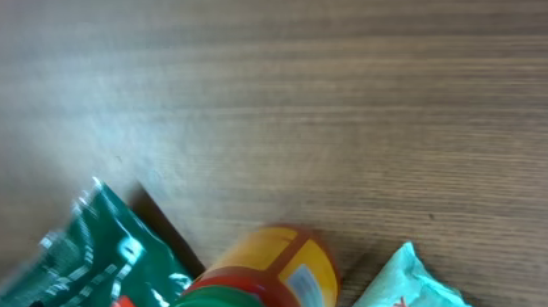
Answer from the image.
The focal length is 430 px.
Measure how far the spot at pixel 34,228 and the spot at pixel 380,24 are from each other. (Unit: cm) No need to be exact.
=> 27 cm or so.
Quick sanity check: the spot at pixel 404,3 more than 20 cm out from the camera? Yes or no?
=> Yes.
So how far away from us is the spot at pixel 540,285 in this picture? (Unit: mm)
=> Looks like 236 mm.
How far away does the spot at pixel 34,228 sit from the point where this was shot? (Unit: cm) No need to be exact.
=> It's about 29 cm away.
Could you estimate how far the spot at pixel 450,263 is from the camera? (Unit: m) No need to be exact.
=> The camera is 0.24 m from the spot at pixel 450,263.
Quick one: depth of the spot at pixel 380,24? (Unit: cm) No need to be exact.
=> Looks like 27 cm.
